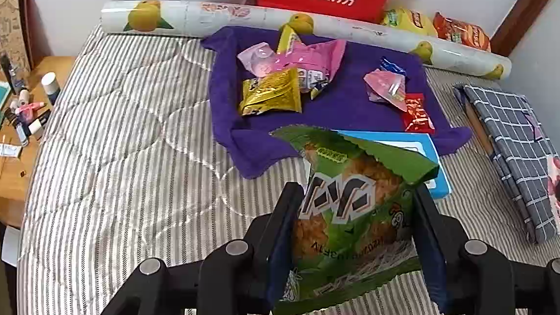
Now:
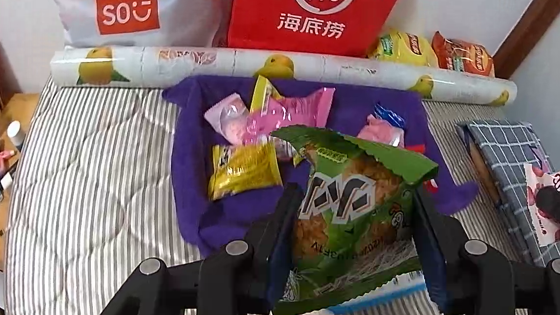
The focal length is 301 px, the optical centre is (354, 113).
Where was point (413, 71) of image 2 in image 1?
[415, 37]
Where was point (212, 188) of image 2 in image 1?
[242, 106]
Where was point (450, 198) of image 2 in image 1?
[445, 136]
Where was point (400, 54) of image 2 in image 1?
[404, 25]
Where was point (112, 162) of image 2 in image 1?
[153, 89]
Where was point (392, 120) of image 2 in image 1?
[395, 71]
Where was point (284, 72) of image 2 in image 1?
[305, 27]
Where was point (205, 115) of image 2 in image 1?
[238, 56]
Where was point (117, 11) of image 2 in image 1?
out of view
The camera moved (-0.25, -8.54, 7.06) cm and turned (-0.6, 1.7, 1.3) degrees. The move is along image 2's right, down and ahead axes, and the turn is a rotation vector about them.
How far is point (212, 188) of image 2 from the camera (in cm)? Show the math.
Same point in image 1: (242, 106)
Lens distortion: too large to triangulate
Depth by eye ≈ 27.6 cm
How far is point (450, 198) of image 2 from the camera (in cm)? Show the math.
Same point in image 1: (445, 136)
Lens distortion: too large to triangulate
Depth by eye ≈ 37.4 cm
